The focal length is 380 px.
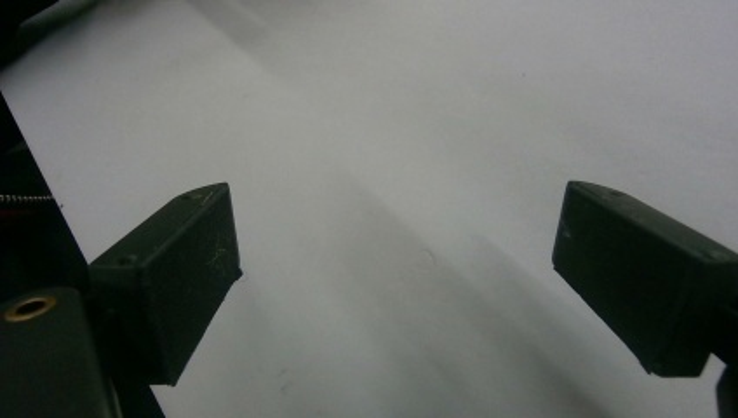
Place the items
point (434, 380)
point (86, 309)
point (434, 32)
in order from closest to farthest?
point (86, 309) < point (434, 380) < point (434, 32)

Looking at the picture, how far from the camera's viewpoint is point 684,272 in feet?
0.200

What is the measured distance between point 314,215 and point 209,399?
7.4 centimetres

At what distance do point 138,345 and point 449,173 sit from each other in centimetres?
11.4

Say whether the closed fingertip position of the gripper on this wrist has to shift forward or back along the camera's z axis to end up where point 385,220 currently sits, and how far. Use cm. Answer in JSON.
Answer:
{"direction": "forward", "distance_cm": 3.1}

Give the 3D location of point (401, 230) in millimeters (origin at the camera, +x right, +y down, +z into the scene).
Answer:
(12, 8, 140)

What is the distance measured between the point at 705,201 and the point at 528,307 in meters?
0.067

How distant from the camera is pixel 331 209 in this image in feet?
0.493

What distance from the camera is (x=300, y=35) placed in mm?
200

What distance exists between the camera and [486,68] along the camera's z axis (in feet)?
0.536

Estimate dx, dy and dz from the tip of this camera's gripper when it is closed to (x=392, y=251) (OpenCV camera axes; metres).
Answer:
(0.000, 0.009, 0.025)

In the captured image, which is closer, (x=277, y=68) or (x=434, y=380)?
(x=434, y=380)

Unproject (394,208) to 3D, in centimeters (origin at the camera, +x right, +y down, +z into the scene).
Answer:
(1.0, 0.0, 14.5)

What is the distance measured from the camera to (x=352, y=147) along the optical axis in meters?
0.161

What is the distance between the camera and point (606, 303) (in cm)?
7.9

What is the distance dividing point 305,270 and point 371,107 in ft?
0.254

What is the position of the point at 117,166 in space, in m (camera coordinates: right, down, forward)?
(-0.125, -0.021, 0.187)

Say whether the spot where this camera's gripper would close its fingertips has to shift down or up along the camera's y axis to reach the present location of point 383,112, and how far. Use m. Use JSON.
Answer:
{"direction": "up", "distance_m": 0.049}

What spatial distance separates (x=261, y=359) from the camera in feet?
0.427

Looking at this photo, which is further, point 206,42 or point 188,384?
point 206,42

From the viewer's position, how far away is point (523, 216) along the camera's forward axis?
132 millimetres

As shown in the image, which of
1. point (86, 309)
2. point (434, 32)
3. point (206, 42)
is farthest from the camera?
point (206, 42)

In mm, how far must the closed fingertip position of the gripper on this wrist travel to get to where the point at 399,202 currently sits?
34

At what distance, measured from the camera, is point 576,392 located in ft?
0.347

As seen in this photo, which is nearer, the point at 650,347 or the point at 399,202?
the point at 650,347

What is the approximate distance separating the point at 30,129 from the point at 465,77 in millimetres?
241

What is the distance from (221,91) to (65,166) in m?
0.091
